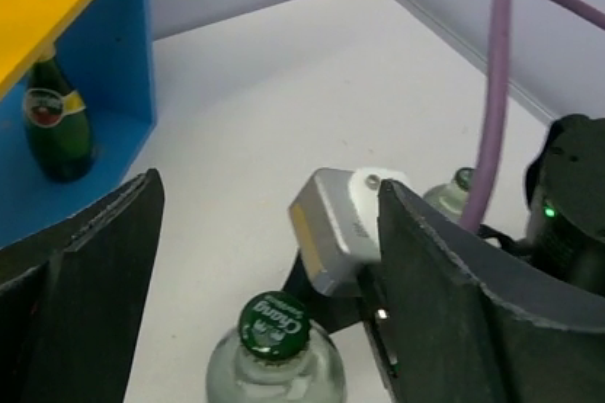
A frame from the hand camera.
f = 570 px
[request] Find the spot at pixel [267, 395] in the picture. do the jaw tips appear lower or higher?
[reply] higher
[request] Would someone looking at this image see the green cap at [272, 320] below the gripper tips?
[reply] yes
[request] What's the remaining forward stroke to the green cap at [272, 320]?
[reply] ~10 mm
